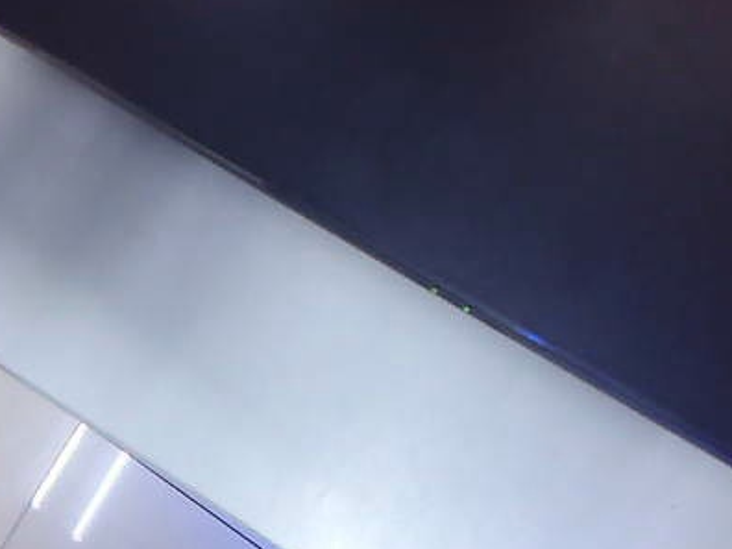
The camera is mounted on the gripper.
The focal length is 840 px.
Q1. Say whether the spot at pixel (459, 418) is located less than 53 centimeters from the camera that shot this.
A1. Yep.

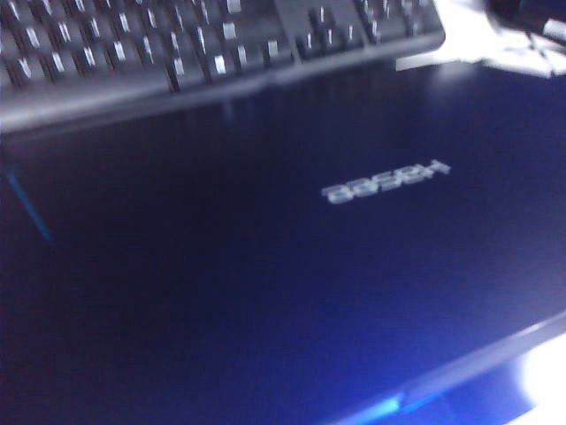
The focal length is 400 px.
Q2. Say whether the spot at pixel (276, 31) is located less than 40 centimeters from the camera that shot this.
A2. Yep.

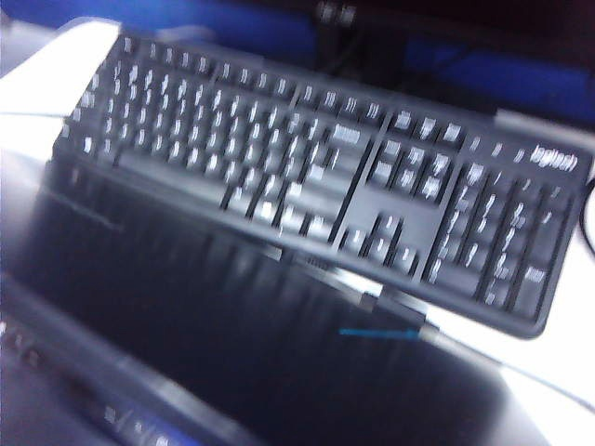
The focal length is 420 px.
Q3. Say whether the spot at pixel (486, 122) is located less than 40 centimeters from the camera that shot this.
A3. Yep.

